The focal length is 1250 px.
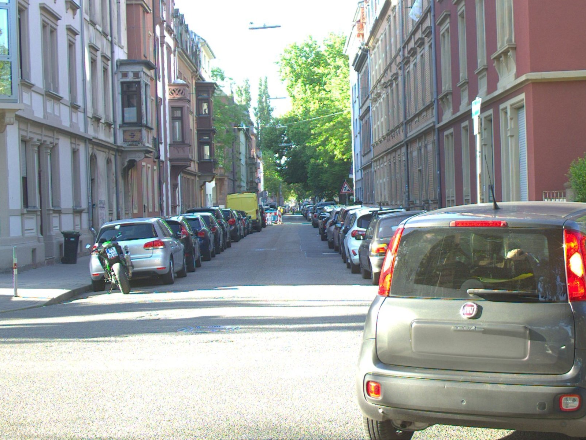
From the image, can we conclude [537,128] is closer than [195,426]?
No

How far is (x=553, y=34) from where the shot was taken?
86.1 ft

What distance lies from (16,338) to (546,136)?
47.9ft

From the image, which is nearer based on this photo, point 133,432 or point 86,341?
point 133,432

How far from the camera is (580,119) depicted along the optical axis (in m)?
26.2

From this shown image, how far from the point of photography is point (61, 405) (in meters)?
9.74

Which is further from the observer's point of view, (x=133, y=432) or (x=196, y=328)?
(x=196, y=328)

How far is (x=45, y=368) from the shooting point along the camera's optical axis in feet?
38.9

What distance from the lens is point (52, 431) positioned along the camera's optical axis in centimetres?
865

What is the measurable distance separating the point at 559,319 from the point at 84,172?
111 feet

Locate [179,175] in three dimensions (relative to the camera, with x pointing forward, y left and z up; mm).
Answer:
(68328, 6158, 2403)

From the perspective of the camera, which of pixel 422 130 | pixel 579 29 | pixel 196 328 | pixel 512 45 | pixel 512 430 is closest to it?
pixel 512 430

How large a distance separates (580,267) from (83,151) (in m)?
33.8

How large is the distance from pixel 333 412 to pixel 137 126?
41877mm

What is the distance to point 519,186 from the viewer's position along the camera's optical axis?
30312mm

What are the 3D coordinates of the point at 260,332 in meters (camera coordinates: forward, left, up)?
(14.80, 0.38, -1.32)

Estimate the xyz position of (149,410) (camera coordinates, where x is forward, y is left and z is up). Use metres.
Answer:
(9.30, 1.06, -1.40)

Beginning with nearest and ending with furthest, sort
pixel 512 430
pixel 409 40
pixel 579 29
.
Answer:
pixel 512 430
pixel 579 29
pixel 409 40

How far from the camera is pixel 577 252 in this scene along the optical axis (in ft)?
22.6

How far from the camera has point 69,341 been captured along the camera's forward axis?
47.2 ft

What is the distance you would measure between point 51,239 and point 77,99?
254 inches

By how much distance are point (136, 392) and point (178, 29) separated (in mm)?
60859

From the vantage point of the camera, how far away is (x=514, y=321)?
22.6 feet
